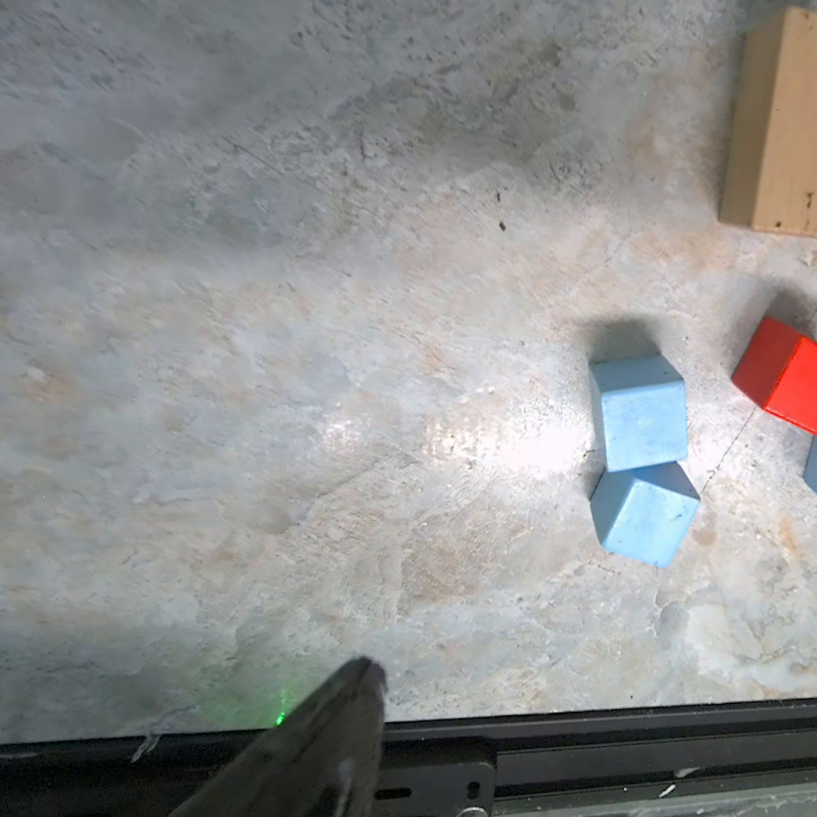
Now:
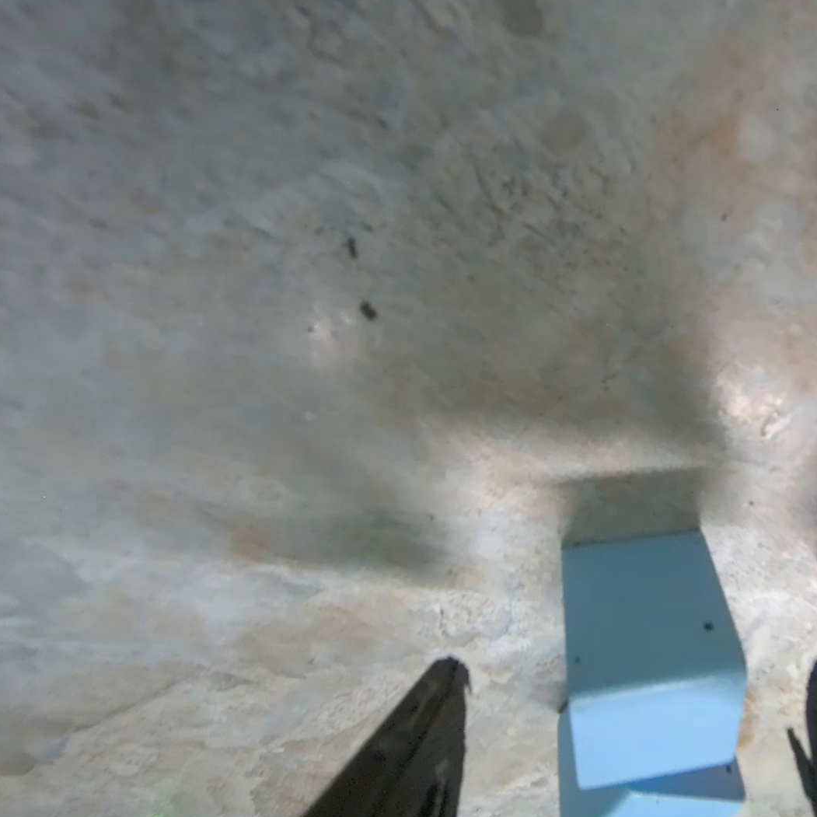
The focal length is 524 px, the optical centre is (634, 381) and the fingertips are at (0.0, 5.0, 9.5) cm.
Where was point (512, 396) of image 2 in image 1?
[563, 270]
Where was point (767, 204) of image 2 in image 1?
[670, 173]
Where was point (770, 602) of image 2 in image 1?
[708, 411]
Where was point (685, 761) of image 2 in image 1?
[662, 453]
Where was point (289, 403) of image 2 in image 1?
[464, 272]
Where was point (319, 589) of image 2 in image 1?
[463, 391]
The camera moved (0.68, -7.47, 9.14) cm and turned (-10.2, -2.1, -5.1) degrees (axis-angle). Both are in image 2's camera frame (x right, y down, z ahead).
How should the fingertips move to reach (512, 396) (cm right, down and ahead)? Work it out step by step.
In image 1: (563, 270)
Lens distortion: small
Without the rotation = (563, 270) rotated by (10.2, 2.1, 5.1) degrees = (594, 163)
Disparity in y = 163 − 396 = -233 px
Pixels from centre = 163 − 381 = -218 px
Depth = (focal length × move down − pixels from centre × move ahead) ÷ disparity = (524 × (-7.47) − (-218) × 9.14) ÷ (-233) = (-3914.28 − (-1992.52)) ÷ (-233) = -1921.76 ÷ (-233) = 8.2 cm
Right of the camera = (x − centre x) × depth ÷ focal length = (512 − 634) × 8.2 ÷ 524 = -1.9 cm
Down from the camera = (y − centre y) × depth ÷ focal length = (396 − 381) × 8.2 ÷ 524 = 0.2 cm
Offset = (right, down, depth) − fingertips = (-1.9, 0.2, 8.2) − (0.0, 5.0, 9.5) = (-1.9, -4.8, -1.3) cm
Between the fingers? no
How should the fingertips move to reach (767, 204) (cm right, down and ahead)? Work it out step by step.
In image 1: (670, 173)
Lens distortion: small, but non-square pixels can throw off triangulation
Depth ≈ 8.0 cm
Right of the camera ≈ 2.0 cm
Down from the camera ≈ -2.5 cm
Offset = (right, down, depth) − fingertips = (2.0, -2.5, 8.0) − (0.0, 5.0, 9.5) = (2.0, -7.5, -1.5) cm
Between the fingers? no
